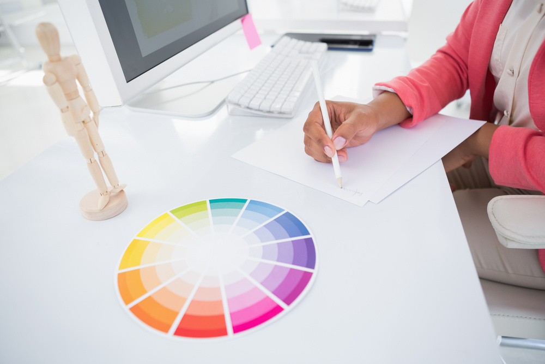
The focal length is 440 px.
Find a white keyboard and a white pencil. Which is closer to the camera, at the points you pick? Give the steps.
White keyboard: pixel (278, 79), depth ≈ 83.3 cm
White pencil: pixel (326, 118), depth ≈ 60.3 cm
Depths: 60.3 < 83.3
Closer to the camera: white pencil
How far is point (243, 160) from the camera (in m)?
0.646
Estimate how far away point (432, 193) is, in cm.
56.3
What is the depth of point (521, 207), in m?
0.539
